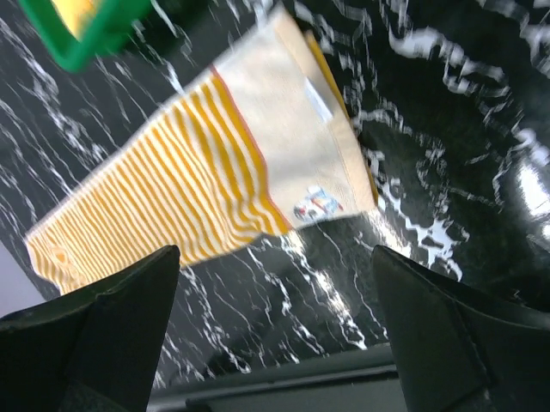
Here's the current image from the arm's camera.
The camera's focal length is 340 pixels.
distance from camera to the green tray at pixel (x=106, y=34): 32.0 cm.
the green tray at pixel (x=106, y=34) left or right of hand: Left.
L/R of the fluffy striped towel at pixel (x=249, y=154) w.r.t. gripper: Left.
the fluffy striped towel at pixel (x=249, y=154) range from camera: 33.0 cm.
